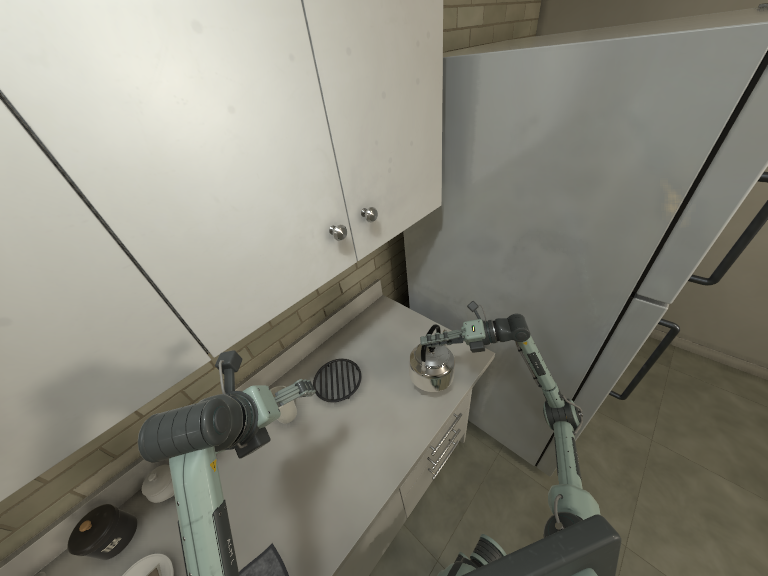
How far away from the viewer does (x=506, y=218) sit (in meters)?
0.87

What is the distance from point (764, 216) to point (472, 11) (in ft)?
4.05

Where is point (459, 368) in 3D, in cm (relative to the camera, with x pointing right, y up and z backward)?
(27.5, -29.3, -105.7)

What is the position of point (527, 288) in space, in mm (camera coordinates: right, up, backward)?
(469, -2, -947)

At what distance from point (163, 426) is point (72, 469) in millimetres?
808

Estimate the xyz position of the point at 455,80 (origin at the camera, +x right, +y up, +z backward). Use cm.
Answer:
(18.7, 54.1, -75.7)

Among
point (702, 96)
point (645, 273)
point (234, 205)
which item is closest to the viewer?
point (234, 205)

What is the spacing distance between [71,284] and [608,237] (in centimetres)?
100.1

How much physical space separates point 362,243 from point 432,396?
0.60 metres

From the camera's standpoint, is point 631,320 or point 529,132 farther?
point 631,320

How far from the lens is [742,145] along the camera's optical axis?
50.0cm

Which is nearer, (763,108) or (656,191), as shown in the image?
(763,108)

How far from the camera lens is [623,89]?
0.56m

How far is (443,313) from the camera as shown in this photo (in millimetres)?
1322

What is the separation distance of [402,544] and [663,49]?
1876 mm

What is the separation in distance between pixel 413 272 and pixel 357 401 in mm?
599

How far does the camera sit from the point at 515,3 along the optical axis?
1.38 m

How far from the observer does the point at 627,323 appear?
791mm

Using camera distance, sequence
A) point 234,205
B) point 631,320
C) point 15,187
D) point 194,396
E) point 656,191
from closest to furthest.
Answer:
point 15,187 < point 234,205 < point 656,191 < point 631,320 < point 194,396

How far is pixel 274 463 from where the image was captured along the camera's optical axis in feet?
2.89

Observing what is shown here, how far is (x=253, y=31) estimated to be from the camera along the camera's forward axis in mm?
388

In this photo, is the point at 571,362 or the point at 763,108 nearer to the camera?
the point at 763,108

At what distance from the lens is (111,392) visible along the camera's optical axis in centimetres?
42.1
